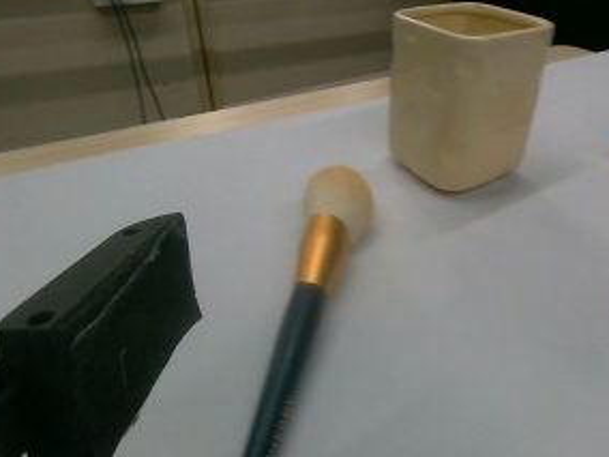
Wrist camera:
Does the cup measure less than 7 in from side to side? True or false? True
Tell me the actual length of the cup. Approx. 5.4 in
